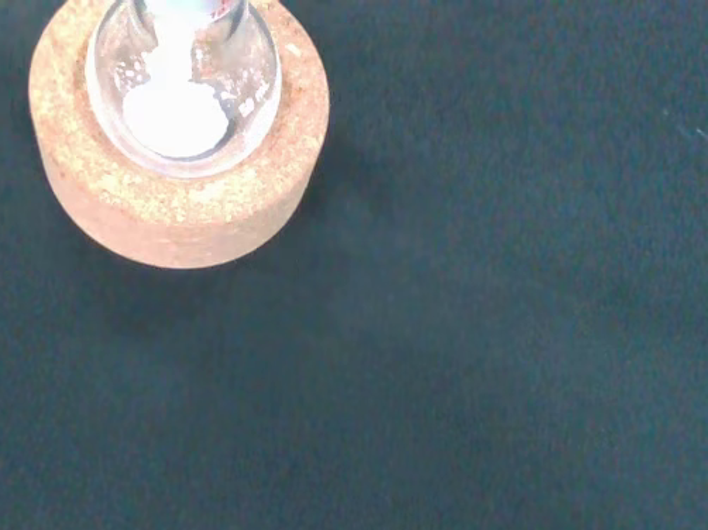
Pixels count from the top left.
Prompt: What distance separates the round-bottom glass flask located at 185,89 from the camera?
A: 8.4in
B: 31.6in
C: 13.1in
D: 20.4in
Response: A: 8.4in

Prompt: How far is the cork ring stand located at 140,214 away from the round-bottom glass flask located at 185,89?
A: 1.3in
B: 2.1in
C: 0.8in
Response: A: 1.3in

